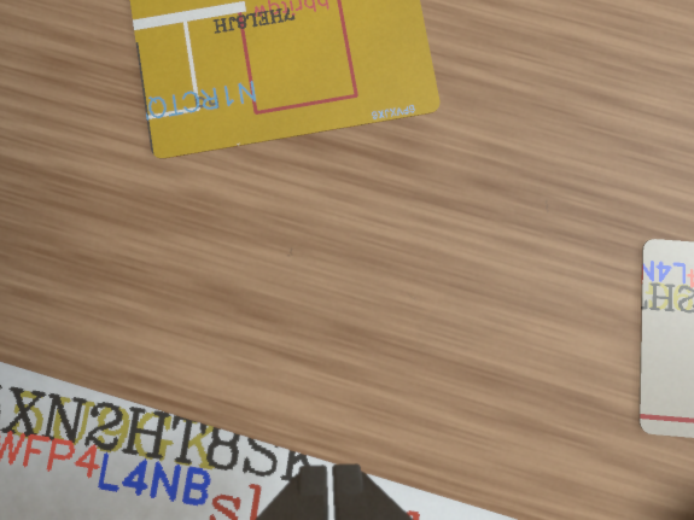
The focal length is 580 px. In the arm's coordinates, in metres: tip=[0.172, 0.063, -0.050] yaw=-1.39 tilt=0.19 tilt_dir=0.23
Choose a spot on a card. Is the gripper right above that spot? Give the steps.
Card: at (283, 50)
Spot straight below the gripper: (329, 441)
Offset right in the picture ~ -0.009 m
Offset up in the picture ~ 0.113 m
Picture right, in the arm's axes = (cos(yaw), sin(yaw)) = (cos(-1.39), sin(-1.39)) = (0.180, -0.984)
Picture up, in the arm's axes = (-sin(yaw), cos(yaw)) = (0.984, 0.180)
Move = offset right * picture right + offset up * picture up = -0.009 * (0.180, -0.984) + 0.113 * (0.984, 0.180) = (0.110, 0.029) m
Target = tip + move = (0.172, 0.063) + (0.110, 0.029) = (0.282, 0.092) m
Distance to move = sqrt(0.110**2 + 0.029**2) = 0.114 m
Lined up (within 0.02 m)? 0.114 >= 0.02, so no
